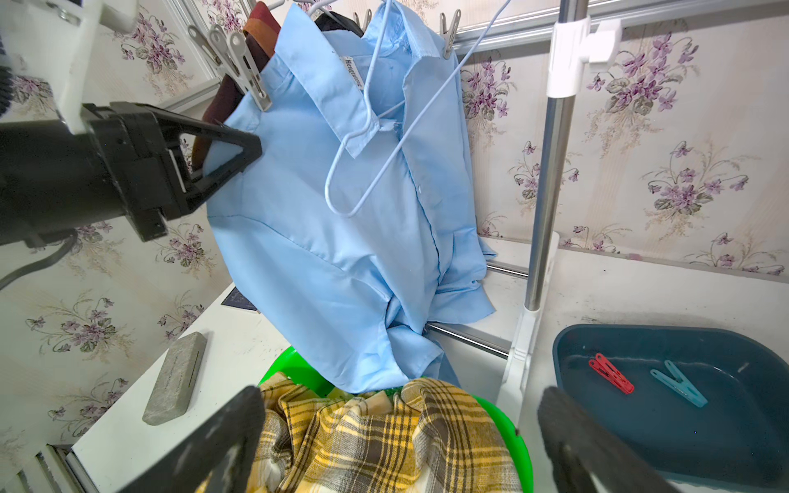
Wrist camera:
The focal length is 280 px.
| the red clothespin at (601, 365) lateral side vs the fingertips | right |
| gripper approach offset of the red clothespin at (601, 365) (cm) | 23 |
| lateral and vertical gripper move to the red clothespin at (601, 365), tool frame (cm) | right 30; down 24 |
